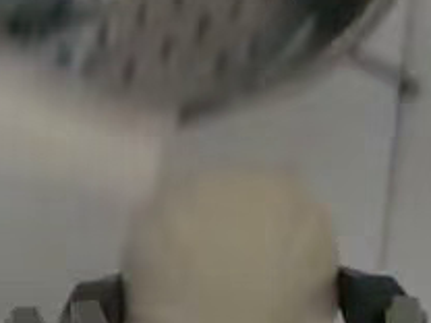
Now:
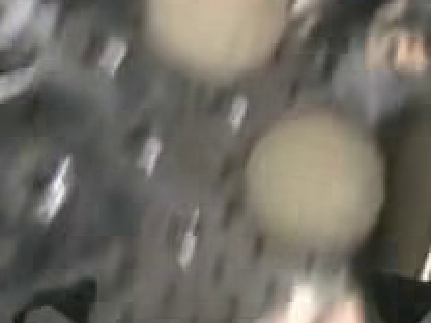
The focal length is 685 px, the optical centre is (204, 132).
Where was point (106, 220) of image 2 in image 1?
out of view
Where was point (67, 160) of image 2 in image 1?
out of view
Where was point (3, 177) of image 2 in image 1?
out of view
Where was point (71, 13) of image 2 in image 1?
out of view
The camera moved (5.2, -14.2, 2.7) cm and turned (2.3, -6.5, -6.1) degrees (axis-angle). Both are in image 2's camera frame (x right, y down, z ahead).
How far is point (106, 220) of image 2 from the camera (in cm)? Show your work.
In image 1: out of view, so can't triangulate
Depth by eye: about 33.8 cm
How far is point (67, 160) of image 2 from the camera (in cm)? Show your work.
In image 1: out of view, so can't triangulate
Depth by eye: about 33.5 cm
